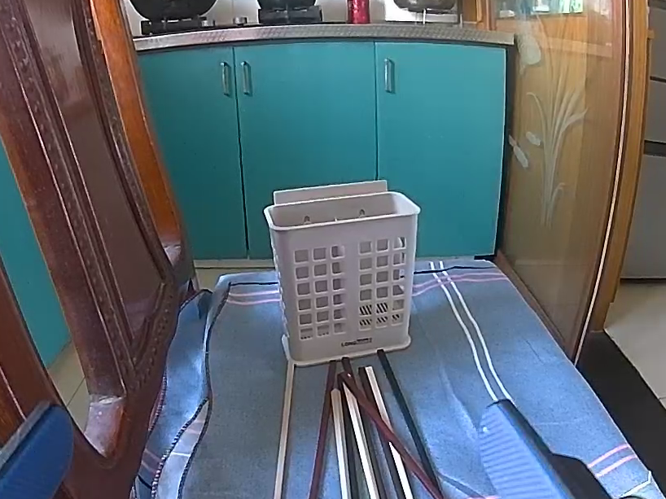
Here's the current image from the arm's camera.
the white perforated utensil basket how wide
about 12.6 centimeters
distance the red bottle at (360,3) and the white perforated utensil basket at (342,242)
about 156.3 centimeters
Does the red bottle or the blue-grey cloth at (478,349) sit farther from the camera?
the red bottle
